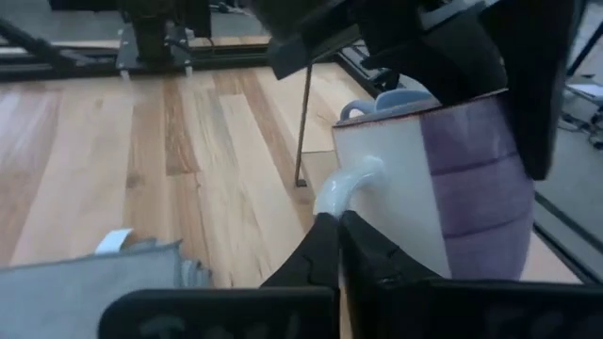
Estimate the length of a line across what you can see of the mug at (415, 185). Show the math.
Actual size ≈ 8.5 cm
Edge pixels: (324, 185), (532, 185)
Size in pixels = 532 − 324 = 208 px
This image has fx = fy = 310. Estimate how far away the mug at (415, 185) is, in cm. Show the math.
Distance = focal length × actual size ÷ size in pixels = 310 × 8.5 ÷ 208 = 12.7 cm
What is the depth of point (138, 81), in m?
0.528
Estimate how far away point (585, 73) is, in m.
2.803
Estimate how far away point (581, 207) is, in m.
1.648
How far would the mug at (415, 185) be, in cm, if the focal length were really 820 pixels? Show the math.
Distance = focal length × actual size ÷ size in pixels = 820 × 8.5 ÷ 208 = 33.5 cm
